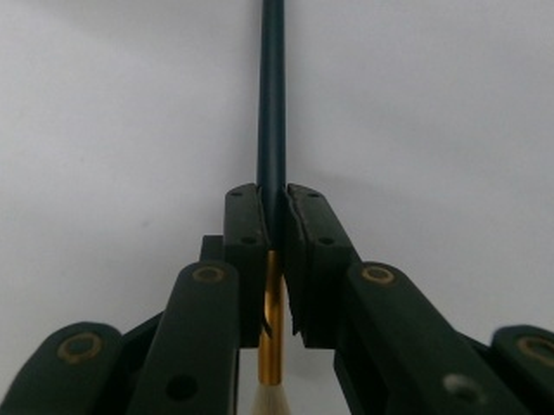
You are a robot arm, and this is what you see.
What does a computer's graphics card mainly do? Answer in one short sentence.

It processes and produces the images shown on a display.

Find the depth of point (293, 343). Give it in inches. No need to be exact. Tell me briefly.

About 5 inches from the camera.

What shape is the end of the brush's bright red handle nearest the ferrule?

The handle is dark blue, not red

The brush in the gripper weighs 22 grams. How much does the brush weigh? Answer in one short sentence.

The brush weighs 22 grams.

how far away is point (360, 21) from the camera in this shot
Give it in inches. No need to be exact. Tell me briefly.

Roughly 5 inches from the viewpoint.

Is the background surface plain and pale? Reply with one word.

Yes

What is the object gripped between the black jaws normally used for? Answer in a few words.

Applying paint

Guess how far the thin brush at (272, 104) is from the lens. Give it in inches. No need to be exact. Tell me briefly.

4 inches, roughly.

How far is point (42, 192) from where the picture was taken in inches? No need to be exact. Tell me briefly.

Roughly 5 inches from the viewpoint.

